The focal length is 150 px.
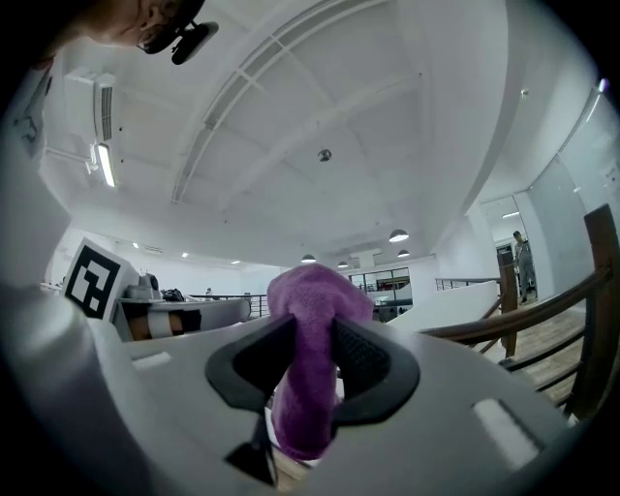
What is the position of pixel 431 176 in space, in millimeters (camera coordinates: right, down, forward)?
(2695, -1549, 2629)

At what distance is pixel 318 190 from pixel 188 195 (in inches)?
133.37

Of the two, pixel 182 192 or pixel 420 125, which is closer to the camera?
pixel 420 125

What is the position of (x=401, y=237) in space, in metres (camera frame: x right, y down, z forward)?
(2.210, -0.162, 3.357)

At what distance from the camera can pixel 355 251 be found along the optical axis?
754.3 centimetres

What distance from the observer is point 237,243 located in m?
4.460

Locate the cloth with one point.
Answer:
(307, 368)

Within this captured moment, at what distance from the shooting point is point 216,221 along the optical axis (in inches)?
152.03

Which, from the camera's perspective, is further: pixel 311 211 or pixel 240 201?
pixel 311 211

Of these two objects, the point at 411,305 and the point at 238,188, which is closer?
the point at 238,188

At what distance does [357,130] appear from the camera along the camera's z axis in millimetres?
2059

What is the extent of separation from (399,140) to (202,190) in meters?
4.454

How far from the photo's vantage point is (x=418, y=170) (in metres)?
2.835

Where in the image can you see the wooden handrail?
(504,325)

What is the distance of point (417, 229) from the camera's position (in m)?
5.487

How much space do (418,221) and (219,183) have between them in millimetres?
6623

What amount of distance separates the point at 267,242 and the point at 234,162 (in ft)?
10.884

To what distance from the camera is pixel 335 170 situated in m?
2.999

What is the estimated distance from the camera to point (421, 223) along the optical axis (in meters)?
5.000
